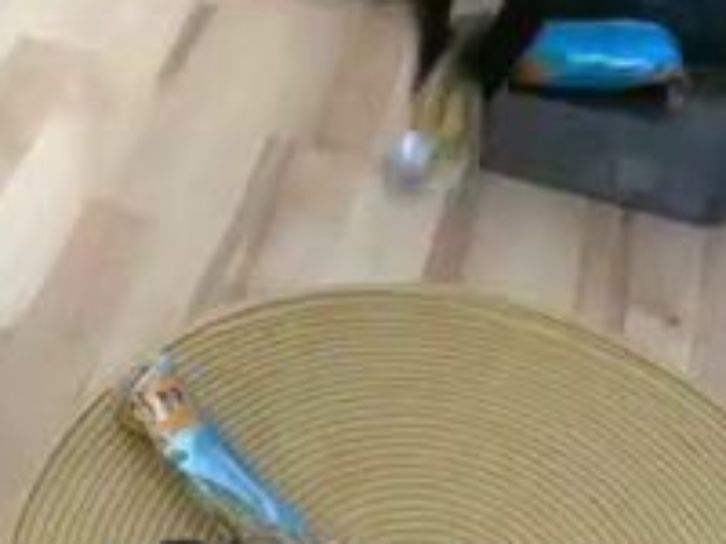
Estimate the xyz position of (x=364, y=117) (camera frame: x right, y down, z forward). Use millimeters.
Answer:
(-3, -84, 678)

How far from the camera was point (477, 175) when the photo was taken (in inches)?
25.99

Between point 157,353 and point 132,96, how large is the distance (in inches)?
7.35

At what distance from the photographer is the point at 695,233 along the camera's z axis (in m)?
0.65

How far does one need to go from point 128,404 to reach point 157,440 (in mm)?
28

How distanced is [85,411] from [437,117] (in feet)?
0.65

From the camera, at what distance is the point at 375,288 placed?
1.944 ft

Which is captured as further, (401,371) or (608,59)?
(608,59)

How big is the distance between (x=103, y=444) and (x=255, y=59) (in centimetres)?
27.8

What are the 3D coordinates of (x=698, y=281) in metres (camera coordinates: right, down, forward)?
(0.161, 0.007, 0.633)

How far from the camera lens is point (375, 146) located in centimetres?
66.4

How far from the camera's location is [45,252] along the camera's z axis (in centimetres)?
57.9

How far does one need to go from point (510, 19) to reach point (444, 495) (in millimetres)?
202

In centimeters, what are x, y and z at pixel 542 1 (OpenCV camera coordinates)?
(5.7, -9.0, 43.0)

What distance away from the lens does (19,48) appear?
0.68m

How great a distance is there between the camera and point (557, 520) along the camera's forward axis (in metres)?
0.52

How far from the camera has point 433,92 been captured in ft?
1.53

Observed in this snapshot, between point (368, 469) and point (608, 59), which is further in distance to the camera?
point (608, 59)

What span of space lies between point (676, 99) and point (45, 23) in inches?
14.05

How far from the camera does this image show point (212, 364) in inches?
21.55
